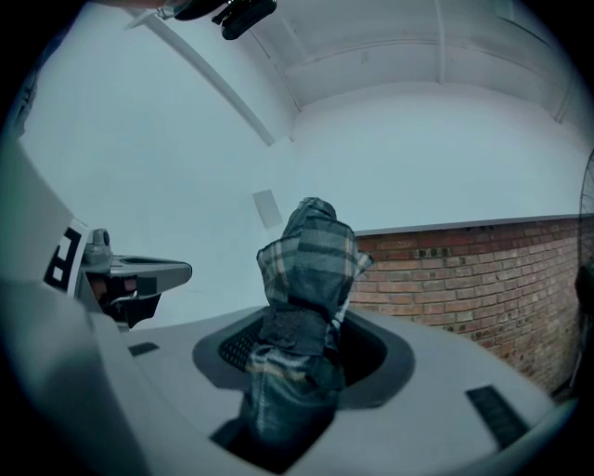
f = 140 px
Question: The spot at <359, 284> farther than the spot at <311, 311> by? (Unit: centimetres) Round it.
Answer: 66 cm

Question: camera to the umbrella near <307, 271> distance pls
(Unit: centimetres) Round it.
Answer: 8 cm

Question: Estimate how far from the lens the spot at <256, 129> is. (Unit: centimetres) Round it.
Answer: 86 cm

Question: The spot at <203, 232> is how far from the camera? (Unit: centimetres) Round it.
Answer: 55 cm

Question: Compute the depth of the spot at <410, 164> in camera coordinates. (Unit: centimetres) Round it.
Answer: 63 cm

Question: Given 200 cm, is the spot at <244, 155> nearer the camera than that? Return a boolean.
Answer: true

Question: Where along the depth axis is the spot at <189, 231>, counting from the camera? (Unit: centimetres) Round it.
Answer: 49 cm

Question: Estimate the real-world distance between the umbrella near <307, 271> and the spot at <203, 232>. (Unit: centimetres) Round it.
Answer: 64 cm

